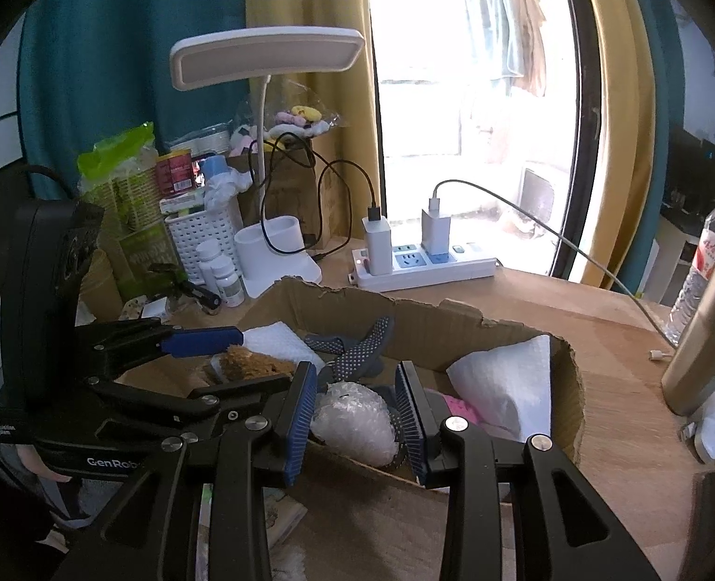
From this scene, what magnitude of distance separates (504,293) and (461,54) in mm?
1593

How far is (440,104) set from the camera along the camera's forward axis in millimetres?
1466

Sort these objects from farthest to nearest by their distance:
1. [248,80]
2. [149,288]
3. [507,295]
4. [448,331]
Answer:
[248,80] → [149,288] → [507,295] → [448,331]

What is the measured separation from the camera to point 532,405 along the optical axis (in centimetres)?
13.6

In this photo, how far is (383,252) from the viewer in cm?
32.2

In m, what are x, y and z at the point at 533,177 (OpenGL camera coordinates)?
(0.979, 0.626, -1.304)

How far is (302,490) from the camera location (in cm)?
17.2

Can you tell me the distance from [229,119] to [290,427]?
0.603 m

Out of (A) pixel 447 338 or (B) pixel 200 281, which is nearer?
(A) pixel 447 338

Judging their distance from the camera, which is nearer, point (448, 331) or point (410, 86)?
point (448, 331)

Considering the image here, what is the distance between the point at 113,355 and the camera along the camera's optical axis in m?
0.121

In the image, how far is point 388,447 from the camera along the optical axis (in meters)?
0.143

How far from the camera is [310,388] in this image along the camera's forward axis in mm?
104

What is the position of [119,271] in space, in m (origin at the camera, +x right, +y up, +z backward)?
(-0.361, 0.030, -0.329)

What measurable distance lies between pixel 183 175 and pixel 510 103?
1.528 metres

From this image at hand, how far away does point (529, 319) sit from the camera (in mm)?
290

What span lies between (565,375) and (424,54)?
1.851m
